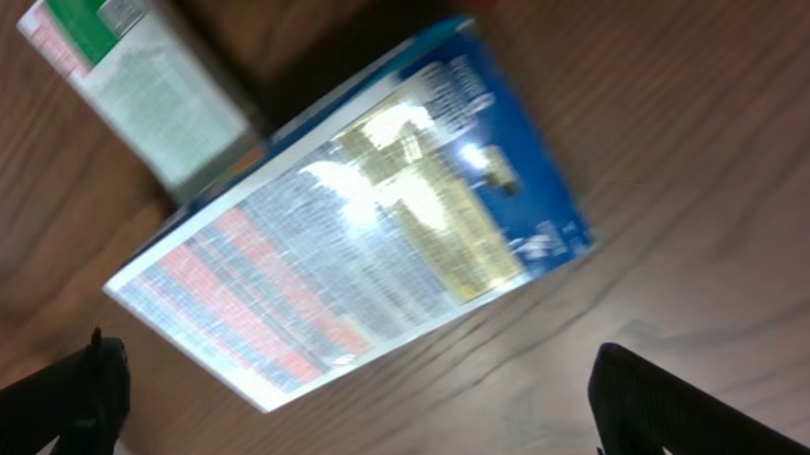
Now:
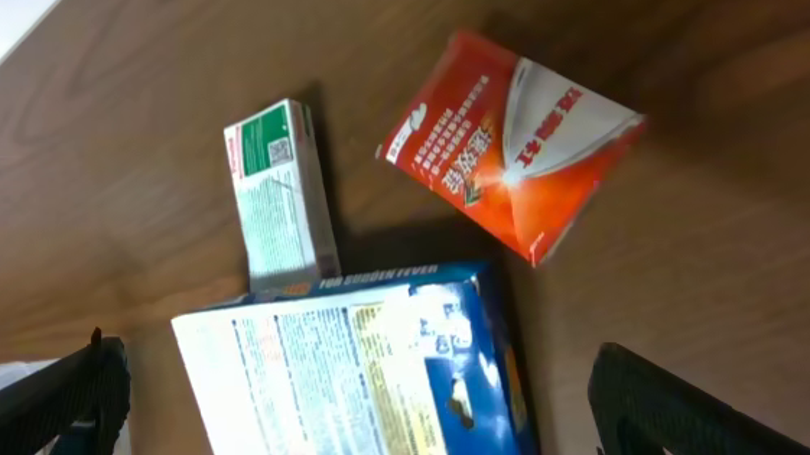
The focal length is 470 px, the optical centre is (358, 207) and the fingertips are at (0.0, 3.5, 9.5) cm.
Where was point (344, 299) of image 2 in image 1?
[319, 133]
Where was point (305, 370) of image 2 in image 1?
[308, 241]
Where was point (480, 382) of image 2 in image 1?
[513, 134]
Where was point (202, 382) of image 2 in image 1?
[186, 330]
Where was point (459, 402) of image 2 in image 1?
[497, 171]
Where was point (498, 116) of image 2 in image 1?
out of view
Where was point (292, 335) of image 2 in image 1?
[273, 212]
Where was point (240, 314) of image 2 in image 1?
[194, 227]
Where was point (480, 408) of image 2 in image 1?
[523, 161]
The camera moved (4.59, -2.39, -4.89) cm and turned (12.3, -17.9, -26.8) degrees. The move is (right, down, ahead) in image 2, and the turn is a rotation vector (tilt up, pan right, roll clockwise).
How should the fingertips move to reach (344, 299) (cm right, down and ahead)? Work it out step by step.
Same point in image 1: (319, 133)
Lens distortion: small
With the camera's turn undone = (319, 133) rotated by (-12.3, 17.9, 26.8) degrees = (478, 256)
Shift in x = 478 - 344 = 134 px
Pixels from centre = 478 - 358 = 120 px
Depth = (focal length * move right - pixels from centre * move ahead) / shift = (470 * 4.59 - 120 * (-4.89)) / 134 = (2157.3 - (-586.8)) / 134 = 2744.1 / 134 = 20.5 cm
Right of the camera = (x - centre x) * depth / focal length = (344 - 358) * 20.5 / 470 = -0.6 cm
Down from the camera = (y - centre y) * depth / focal length = (299 - 207) * 20.5 / 470 = 4.0 cm
From the fingertips = (right, down, depth) - fingertips = (-0.6, 4.0, 20.5) - (0.0, 3.5, 9.5) = (-0.6, 0.5, 11.0) cm
Is that point where the fingertips would close? no
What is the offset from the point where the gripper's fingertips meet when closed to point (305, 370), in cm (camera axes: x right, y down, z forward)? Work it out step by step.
Same point in image 1: (308, 241)
Lens distortion: small
With the camera's turn undone = (308, 241) rotated by (-12.3, 17.9, 26.8) degrees = (417, 351)
Shift in x = 417 - 305 = 112 px
Pixels from centre = 417 - 358 = 59 px
Depth = (focal length * move right - pixels from centre * move ahead) / shift = (470 * 4.59 - 59 * (-4.89)) / 112 = (2157.3 - (-288.51)) / 112 = 2445.81 / 112 = 21.8 cm
Right of the camera = (x - centre x) * depth / focal length = (305 - 358) * 21.8 / 470 = -2.5 cm
Down from the camera = (y - centre y) * depth / focal length = (370 - 207) * 21.8 / 470 = 7.6 cm
From the fingertips = (right, down, depth) - fingertips = (-2.5, 7.6, 21.8) - (0.0, 3.5, 9.5) = (-2.5, 4.1, 12.3) cm
Is that point where the fingertips would close? no
